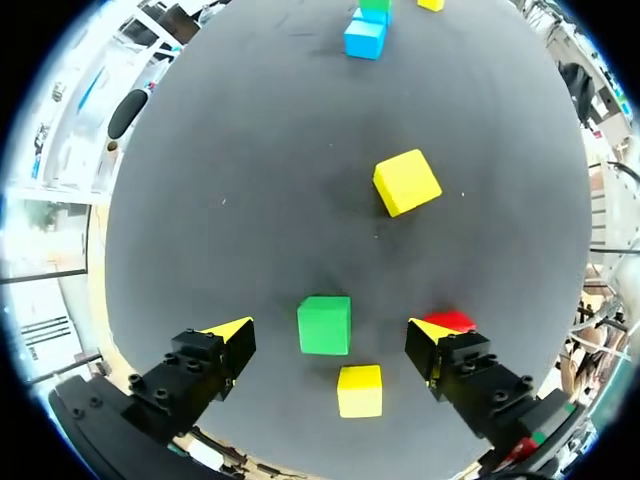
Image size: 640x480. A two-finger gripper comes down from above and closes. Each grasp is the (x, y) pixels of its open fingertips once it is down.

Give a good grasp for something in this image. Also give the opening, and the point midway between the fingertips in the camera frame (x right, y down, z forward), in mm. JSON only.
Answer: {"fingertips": [[350, 204], [447, 176]], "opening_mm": 72, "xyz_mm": [48, -37, 131]}

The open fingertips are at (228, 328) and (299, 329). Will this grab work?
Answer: No

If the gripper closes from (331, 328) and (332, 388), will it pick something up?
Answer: No

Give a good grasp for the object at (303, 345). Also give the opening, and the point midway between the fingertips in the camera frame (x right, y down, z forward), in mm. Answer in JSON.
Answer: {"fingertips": [[292, 317], [366, 320]], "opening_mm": 52, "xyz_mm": [-1, 52, 139]}

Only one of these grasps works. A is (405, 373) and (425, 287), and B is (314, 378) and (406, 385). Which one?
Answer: B

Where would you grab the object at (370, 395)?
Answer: [[327, 385], [394, 382]]

